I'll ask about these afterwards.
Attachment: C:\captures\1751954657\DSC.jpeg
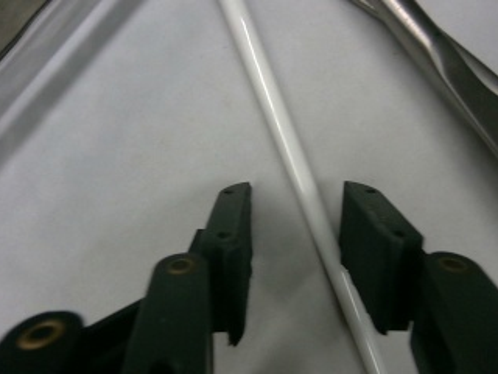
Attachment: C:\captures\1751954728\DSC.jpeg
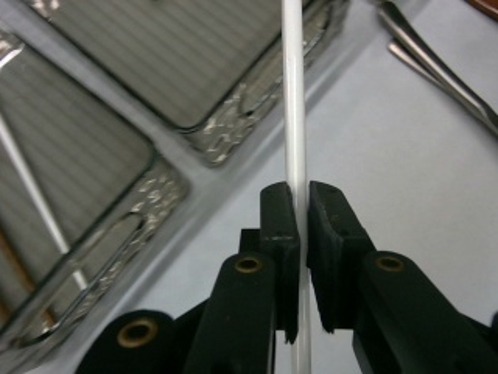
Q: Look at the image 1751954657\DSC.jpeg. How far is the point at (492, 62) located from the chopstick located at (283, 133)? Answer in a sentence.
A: I'd say 7.6 cm.
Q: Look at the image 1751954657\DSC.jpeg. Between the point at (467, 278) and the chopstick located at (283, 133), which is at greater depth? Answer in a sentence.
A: That's the chopstick located at (283, 133).
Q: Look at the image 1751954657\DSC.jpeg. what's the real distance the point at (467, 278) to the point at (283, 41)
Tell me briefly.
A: Around 9.1 cm, point to point.
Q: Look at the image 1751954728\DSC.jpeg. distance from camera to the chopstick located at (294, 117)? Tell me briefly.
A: 9.4 cm, roughly.
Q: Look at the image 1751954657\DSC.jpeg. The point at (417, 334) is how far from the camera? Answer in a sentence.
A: Its depth is about 6.4 cm.
